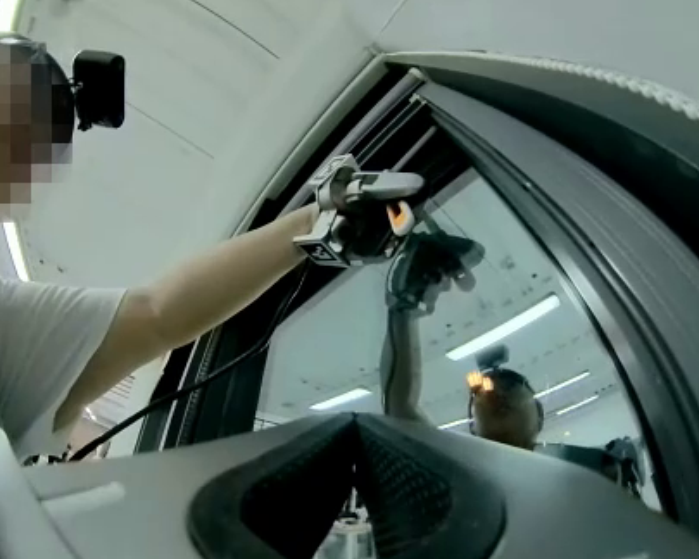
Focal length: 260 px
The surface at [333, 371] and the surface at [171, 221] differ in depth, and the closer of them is the surface at [171, 221].
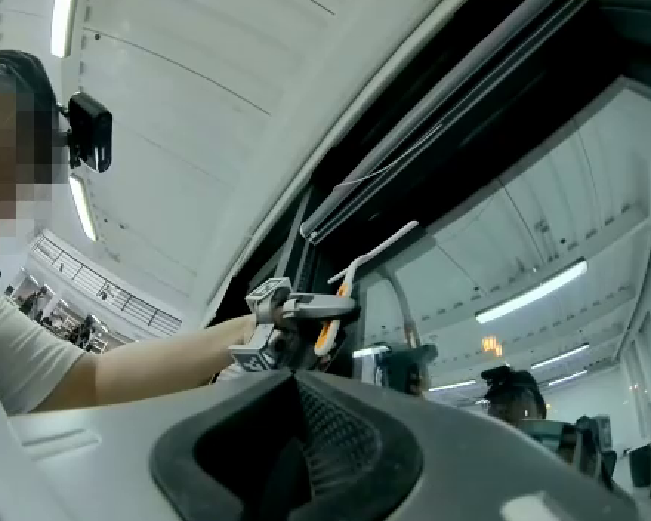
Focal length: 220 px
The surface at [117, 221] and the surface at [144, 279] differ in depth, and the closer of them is the surface at [117, 221].
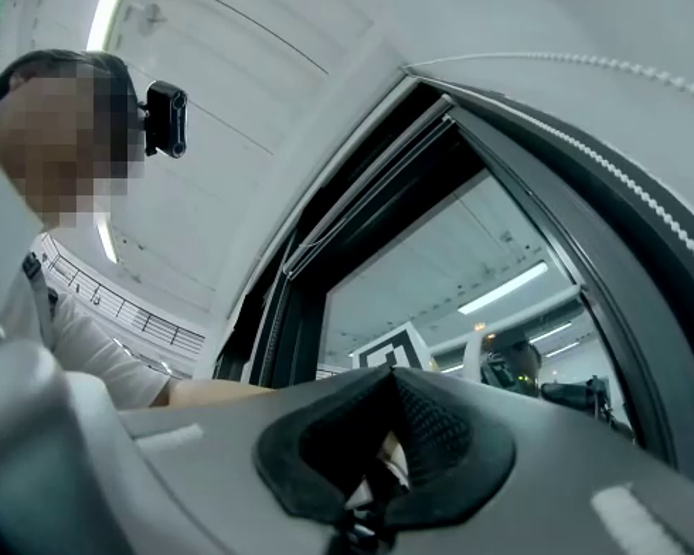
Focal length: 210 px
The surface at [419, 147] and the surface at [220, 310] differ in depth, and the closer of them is the surface at [419, 147].
